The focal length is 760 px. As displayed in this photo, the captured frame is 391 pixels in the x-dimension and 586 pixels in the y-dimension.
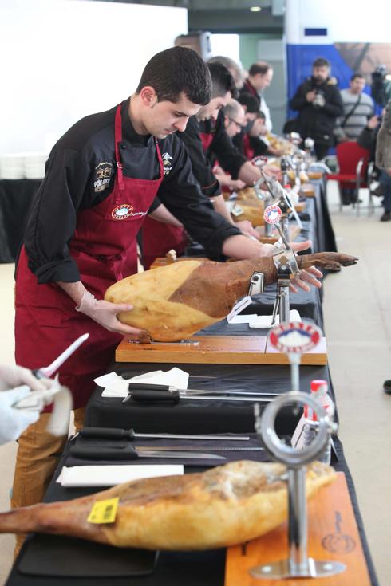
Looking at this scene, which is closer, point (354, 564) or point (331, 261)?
point (354, 564)

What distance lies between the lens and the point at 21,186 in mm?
6645

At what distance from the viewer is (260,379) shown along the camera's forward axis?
1.99m

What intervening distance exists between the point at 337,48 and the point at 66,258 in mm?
11855

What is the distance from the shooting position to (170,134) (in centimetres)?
242

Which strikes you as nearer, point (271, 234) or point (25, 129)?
point (271, 234)

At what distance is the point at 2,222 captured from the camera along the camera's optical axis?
673 centimetres

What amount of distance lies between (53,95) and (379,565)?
6.02m

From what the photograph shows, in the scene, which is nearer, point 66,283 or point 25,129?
point 66,283

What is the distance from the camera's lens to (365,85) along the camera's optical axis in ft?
42.5

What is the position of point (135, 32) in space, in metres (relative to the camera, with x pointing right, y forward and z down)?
(-0.62, 7.80, -2.69)

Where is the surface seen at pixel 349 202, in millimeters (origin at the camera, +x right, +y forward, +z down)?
(1982, 9758, -1174)

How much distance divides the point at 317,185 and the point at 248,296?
4134 mm

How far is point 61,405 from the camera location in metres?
1.25

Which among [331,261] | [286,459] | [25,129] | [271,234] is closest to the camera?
[286,459]

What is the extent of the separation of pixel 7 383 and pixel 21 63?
20.7 ft

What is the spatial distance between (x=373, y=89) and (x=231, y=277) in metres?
9.13

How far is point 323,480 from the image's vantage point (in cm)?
132

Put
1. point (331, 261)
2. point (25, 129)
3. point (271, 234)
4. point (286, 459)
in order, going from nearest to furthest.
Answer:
point (286, 459) < point (331, 261) < point (271, 234) < point (25, 129)

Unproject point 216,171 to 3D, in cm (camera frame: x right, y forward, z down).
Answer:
(15, 529, -85)

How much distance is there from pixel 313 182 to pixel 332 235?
0.49 m

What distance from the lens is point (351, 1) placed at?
42.4 ft

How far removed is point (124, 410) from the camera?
6.00 feet
